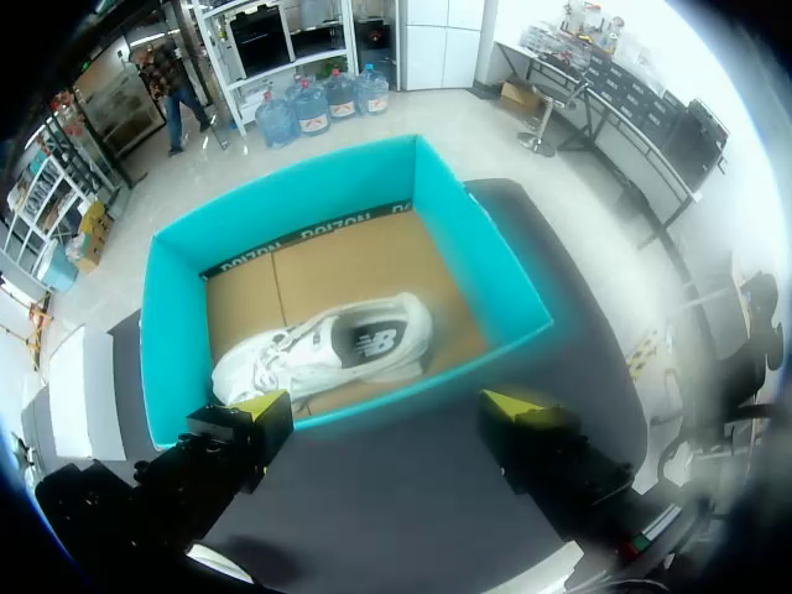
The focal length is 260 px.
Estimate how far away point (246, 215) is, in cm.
31.6
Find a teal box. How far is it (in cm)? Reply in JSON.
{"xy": [331, 186], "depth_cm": 33.1}
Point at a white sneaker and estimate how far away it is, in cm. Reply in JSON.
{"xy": [369, 340], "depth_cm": 29.5}
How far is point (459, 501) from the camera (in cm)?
26.3
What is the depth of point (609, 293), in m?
1.209
